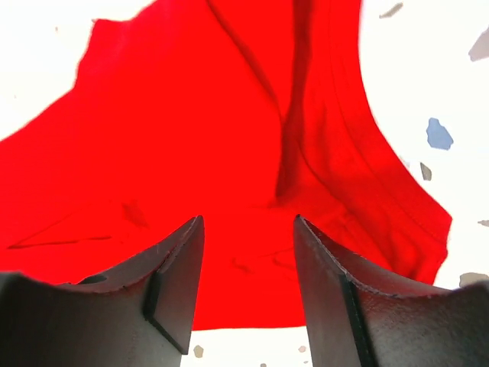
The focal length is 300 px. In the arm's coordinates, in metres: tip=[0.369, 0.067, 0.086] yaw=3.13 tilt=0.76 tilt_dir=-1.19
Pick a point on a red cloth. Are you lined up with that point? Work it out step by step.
Red cloth: pixel (221, 110)
Going straight down, the gripper lands at: (283, 195)
Offset right in the image ≈ -0.045 m
Offset up in the image ≈ 0.060 m
Image right, in the arm's axes = (cos(yaw), sin(yaw)) = (cos(3.13), sin(3.13)) = (-1.000, 0.012)
Image up, in the arm's axes = (-sin(yaw), cos(yaw)) = (-0.012, -1.000)
Move = offset right × image right + offset up × image up = -0.045 × (-1.000, 0.012) + 0.060 × (-0.012, -1.000) = (0.044, -0.061) m
Goal = tip + move = (0.369, 0.067) + (0.044, -0.061) = (0.413, 0.006) m
Distance to move = √(0.044² + (-0.061)²) = 0.075 m
Lined up (within 0.02 m)? 0.075 ≥ 0.02, so no
